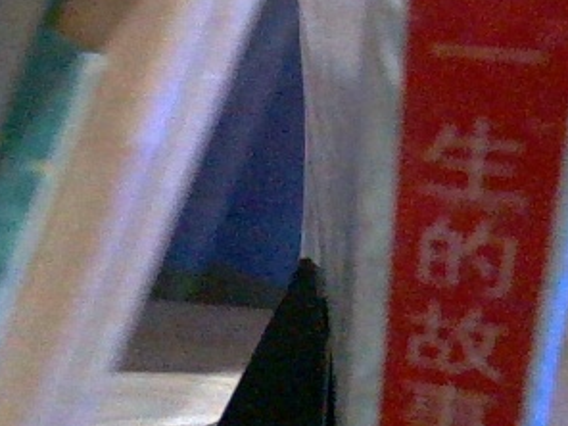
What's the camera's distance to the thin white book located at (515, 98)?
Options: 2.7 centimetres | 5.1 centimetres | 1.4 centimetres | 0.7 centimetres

5.1 centimetres

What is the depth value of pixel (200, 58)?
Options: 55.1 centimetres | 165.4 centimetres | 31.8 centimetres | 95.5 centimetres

31.8 centimetres

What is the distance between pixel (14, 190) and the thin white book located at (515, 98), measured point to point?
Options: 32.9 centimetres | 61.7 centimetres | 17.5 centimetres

32.9 centimetres

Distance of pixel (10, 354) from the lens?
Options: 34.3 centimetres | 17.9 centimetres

34.3 centimetres

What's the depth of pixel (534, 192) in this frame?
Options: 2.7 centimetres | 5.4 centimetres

5.4 centimetres

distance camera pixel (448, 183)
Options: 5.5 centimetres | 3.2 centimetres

5.5 centimetres

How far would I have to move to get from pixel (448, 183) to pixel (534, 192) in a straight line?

0.6 centimetres.

